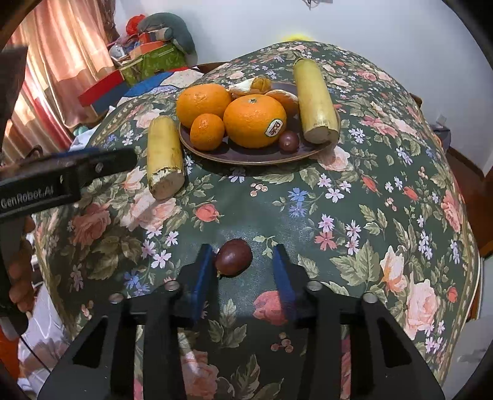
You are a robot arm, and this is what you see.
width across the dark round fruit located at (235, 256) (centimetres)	2.5
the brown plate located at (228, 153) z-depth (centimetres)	18.3
